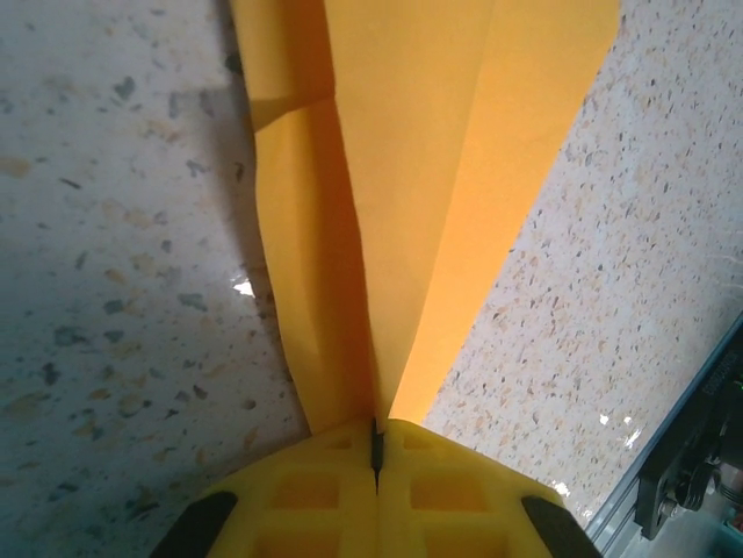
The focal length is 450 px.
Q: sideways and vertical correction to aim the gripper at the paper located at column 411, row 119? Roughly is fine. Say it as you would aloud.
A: Zero centimetres right, six centimetres up.
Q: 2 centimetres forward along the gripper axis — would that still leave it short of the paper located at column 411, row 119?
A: No.
